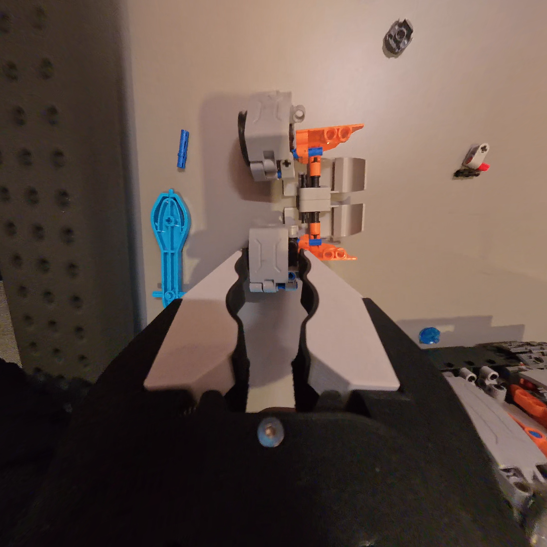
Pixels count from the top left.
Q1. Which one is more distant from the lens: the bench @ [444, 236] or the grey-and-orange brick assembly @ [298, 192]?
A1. The bench, by depth.

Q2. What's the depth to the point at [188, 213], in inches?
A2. That's 6.6 in.

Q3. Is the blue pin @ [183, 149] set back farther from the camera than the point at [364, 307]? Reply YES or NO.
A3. YES

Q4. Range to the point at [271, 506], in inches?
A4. Around 1.6 in.

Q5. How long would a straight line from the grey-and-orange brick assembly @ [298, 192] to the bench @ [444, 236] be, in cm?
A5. roughly 12.4 cm

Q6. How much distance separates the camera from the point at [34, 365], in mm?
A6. I'd estimate 173 mm.

